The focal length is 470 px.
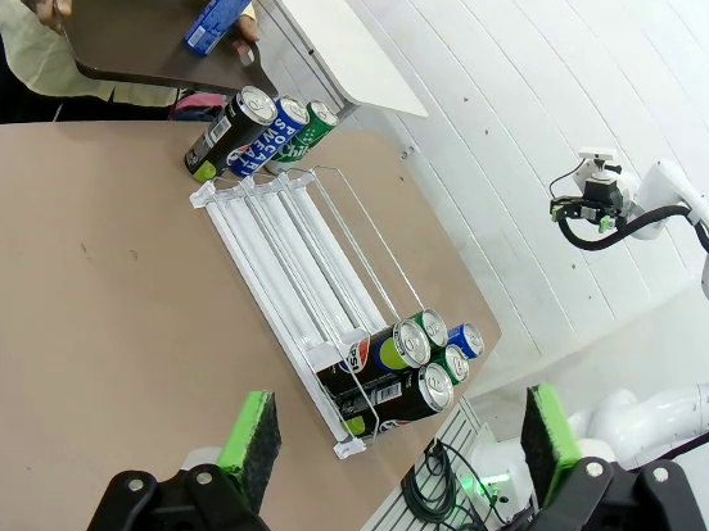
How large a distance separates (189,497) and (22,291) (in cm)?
36.3

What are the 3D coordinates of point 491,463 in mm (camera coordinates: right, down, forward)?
(310, 445, 953)

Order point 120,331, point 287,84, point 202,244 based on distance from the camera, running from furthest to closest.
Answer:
point 287,84
point 202,244
point 120,331

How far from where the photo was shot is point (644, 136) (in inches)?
61.17

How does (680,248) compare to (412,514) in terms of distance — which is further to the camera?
(680,248)

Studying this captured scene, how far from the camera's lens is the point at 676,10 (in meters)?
1.370

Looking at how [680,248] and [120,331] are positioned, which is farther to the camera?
[680,248]

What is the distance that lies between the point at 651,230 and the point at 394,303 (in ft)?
1.792

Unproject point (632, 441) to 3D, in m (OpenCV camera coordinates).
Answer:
(0.519, 0.328, 0.715)

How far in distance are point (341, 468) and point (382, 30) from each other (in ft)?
6.693

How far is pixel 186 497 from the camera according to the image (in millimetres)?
95

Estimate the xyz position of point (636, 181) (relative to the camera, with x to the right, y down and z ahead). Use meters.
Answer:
(0.585, -0.169, 0.832)

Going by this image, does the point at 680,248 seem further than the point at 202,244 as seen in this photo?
Yes

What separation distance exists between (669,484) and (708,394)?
2.953ft

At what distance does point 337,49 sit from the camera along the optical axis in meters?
1.298

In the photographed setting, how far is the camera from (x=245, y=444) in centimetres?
11.5

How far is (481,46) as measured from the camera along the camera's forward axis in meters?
1.818

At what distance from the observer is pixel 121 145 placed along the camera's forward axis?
0.509 metres

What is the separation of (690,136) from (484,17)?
1.004 m

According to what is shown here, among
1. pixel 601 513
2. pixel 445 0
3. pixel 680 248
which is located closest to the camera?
pixel 601 513

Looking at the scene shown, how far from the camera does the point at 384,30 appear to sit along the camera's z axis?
79.92 inches

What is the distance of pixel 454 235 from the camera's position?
2.106 meters

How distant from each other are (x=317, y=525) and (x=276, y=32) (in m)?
2.515
